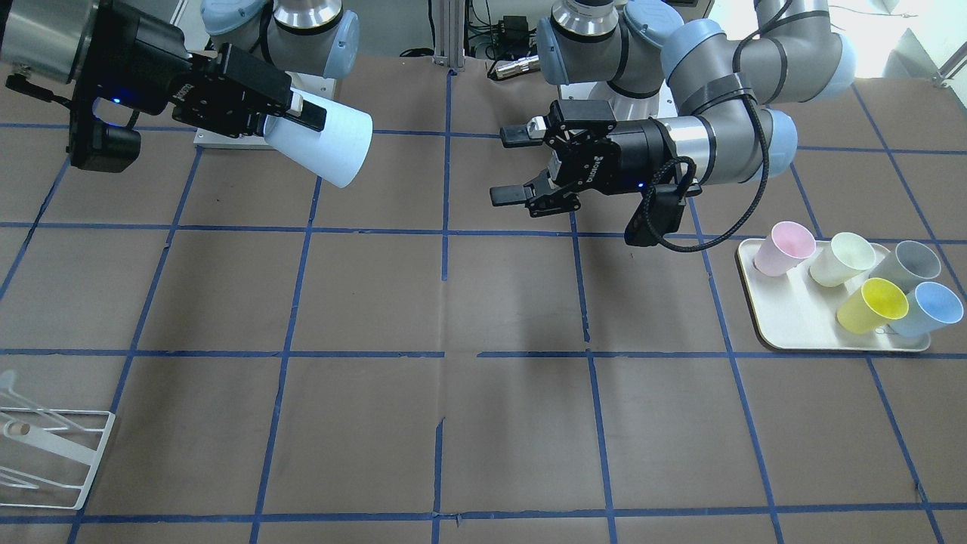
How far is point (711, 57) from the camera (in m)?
0.58
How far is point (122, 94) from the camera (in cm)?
40.4
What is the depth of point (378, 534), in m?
0.72
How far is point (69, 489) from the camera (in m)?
0.72
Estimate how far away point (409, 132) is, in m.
1.09
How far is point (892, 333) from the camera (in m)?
0.91
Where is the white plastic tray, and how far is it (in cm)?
(792, 312), 91.7 cm
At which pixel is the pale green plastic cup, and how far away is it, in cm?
(847, 255), 93.2 cm
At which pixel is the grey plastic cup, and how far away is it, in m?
(909, 264), 0.911 m
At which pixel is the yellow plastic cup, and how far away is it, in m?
(870, 309), 0.850 m
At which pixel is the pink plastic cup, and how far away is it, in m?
(788, 243), 0.939 m
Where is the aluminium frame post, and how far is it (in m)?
(449, 15), 1.091 m
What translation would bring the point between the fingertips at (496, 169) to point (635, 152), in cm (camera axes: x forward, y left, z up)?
-1.3, -13.7, 1.4
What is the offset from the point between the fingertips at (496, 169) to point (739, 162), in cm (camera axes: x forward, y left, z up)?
1.3, -25.2, 1.0
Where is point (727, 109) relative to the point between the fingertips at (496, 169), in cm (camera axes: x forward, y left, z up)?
2.1, -24.4, 6.8
